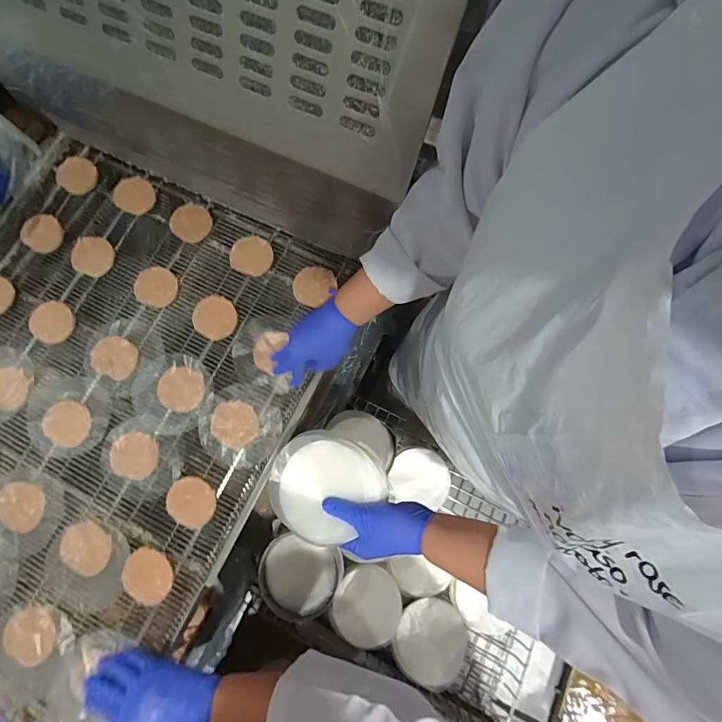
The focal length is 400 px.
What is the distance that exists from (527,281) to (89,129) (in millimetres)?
713

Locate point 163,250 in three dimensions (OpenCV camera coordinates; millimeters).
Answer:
(-332, -186, 657)

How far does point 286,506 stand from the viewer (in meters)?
0.502

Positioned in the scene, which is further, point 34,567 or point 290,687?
point 34,567

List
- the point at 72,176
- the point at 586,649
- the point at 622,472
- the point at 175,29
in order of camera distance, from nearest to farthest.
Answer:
the point at 622,472, the point at 586,649, the point at 175,29, the point at 72,176

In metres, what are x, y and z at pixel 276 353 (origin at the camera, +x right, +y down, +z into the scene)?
(-0.130, -0.012, 0.601)

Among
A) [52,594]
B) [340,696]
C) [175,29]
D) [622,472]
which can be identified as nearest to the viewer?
[622,472]

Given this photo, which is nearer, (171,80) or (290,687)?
(171,80)

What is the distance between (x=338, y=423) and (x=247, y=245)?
1.209 feet

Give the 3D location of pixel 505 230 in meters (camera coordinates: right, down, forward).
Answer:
(0.082, -0.075, 0.230)

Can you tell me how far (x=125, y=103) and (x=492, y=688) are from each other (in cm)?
112.5

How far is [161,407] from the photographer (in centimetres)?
60.4

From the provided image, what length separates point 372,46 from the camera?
1.134 ft

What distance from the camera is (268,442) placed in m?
0.600

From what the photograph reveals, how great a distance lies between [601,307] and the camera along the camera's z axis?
0.168 m

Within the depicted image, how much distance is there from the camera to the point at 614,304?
6.34 inches

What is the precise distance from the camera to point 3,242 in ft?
2.187

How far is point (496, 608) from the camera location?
40.0 cm

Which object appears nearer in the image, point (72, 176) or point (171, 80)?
point (171, 80)

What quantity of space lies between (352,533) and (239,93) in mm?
521

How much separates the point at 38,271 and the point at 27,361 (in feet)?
0.507

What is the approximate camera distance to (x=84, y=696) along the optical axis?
0.527 m

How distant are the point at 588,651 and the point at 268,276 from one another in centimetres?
58.5
